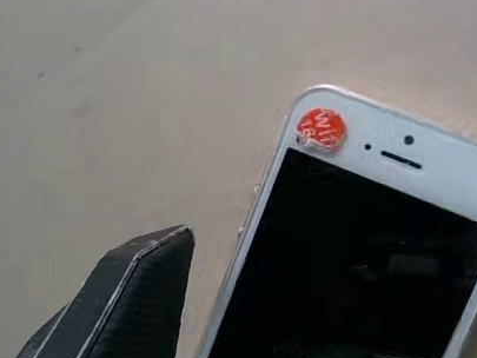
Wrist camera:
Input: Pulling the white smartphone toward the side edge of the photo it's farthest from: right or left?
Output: left
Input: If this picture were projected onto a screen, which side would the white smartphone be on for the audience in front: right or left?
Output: right
